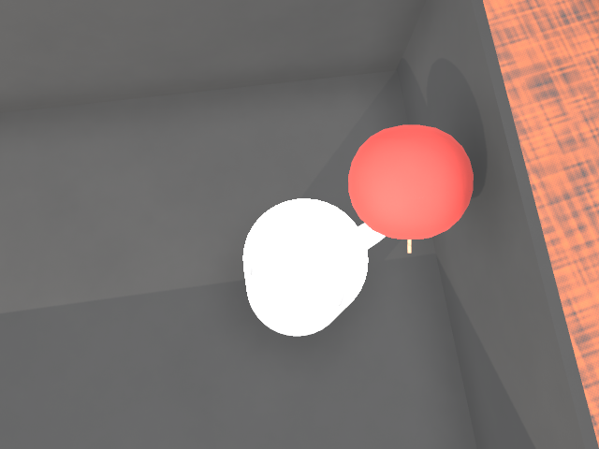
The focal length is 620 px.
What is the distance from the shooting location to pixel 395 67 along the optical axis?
53.6 centimetres

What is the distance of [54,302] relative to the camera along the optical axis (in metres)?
0.47

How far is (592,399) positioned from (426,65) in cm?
28.9

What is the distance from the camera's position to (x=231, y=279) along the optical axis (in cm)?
48.4

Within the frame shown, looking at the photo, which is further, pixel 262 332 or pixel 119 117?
pixel 119 117

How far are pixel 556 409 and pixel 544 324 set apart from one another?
0.149 ft

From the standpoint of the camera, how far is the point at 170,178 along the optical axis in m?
0.50

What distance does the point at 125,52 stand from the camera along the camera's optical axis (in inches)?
17.76

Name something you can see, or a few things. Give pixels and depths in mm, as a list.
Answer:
- mug (305,265): 486 mm

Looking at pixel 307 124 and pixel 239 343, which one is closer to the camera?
pixel 239 343

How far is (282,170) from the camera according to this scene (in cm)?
51.0

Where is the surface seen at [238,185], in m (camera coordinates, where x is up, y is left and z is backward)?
(0.032, 0.050, -0.504)

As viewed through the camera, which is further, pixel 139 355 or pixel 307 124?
pixel 307 124

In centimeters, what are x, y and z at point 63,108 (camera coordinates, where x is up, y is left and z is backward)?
(9.6, 19.6, -51.3)

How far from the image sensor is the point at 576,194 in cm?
52.3

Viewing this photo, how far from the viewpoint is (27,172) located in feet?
1.63

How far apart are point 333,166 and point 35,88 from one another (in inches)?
9.58

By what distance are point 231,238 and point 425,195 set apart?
0.630 feet
